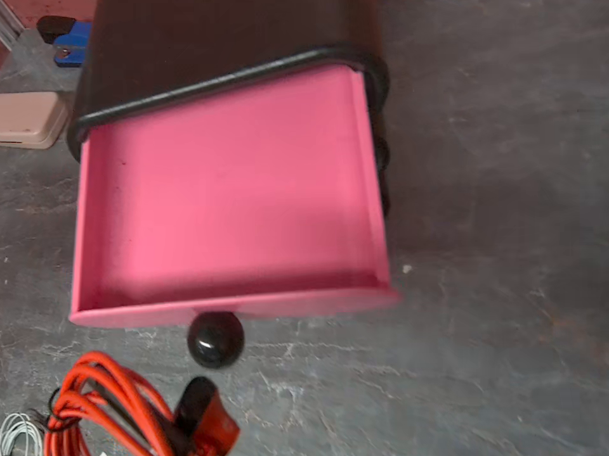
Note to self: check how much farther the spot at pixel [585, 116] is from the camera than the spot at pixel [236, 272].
6.0 inches
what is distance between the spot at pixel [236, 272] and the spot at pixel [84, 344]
8.9 inches
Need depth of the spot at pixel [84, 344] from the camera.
14.6 inches
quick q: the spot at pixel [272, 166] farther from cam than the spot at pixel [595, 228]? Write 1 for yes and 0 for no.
0
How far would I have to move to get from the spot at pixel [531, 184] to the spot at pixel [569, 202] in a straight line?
1.0 inches
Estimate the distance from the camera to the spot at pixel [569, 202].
14.5 inches
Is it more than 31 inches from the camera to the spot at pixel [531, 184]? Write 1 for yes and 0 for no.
0
